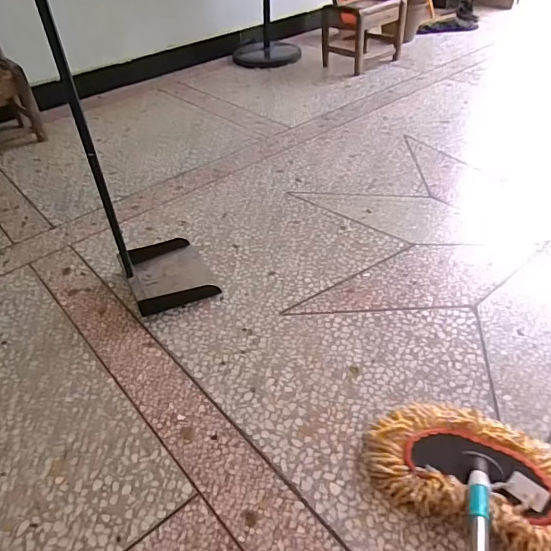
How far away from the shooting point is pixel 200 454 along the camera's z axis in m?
0.907

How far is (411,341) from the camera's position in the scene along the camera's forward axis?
113.6 centimetres

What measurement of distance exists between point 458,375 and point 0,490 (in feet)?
3.350

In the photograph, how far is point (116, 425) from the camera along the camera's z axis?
97.1cm

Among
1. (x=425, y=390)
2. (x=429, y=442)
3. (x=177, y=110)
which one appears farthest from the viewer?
(x=177, y=110)

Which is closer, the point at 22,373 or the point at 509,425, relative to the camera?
the point at 509,425

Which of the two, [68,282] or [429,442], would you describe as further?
[68,282]

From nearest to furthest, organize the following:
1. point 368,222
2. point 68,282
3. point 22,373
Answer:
point 22,373
point 68,282
point 368,222

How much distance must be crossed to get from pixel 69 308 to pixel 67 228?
0.471 metres

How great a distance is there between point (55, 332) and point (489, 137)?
6.419 feet

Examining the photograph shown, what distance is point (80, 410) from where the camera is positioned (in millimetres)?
1013

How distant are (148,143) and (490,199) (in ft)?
5.059

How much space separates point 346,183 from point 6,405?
1358 mm

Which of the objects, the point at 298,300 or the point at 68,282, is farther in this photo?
the point at 68,282

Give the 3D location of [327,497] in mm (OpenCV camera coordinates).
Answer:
(97, 416, 836)

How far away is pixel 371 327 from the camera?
46.30 inches

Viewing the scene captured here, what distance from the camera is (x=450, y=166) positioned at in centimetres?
189.4

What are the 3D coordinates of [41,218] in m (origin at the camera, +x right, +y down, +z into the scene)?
(-0.918, -0.223, 1.750)

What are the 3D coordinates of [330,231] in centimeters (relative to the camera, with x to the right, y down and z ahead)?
(18.0, -14.4, 153.6)

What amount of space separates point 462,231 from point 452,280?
0.275m

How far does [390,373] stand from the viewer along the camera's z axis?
106.4 centimetres

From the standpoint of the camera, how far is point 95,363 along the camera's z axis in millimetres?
1119

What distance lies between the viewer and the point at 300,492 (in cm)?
84.3
